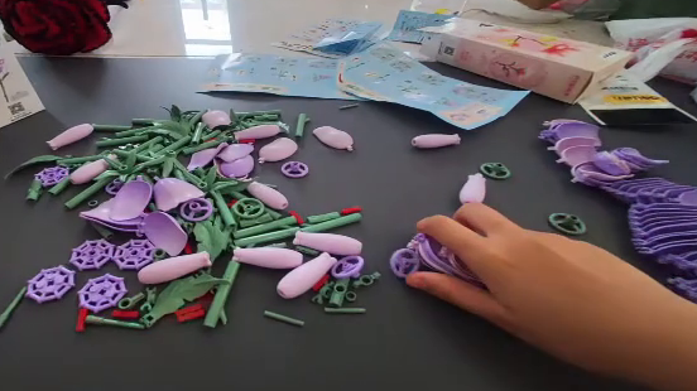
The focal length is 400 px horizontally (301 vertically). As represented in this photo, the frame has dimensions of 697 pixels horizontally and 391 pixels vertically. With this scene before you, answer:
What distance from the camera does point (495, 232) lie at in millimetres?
260

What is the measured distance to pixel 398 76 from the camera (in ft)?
1.655

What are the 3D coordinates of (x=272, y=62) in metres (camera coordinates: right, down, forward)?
(-0.103, -0.243, 0.505)

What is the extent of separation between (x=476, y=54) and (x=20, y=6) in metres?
0.593

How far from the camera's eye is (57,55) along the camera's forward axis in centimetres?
46.1

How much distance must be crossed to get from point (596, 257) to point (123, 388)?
26.4cm

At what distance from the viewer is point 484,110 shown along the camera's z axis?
461mm

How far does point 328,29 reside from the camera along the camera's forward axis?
2.067 ft

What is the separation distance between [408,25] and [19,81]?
1.872 ft

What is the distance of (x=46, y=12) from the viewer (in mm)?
394

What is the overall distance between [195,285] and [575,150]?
0.361 m

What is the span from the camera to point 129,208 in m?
0.279

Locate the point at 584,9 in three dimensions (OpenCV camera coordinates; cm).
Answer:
(43.1, -46.2, 76.8)

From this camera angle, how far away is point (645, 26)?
23.85 inches

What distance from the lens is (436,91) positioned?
1.582ft

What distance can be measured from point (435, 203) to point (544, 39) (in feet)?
1.172

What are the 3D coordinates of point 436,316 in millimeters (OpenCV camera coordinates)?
(47, 91, 275)

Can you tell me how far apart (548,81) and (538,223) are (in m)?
0.257
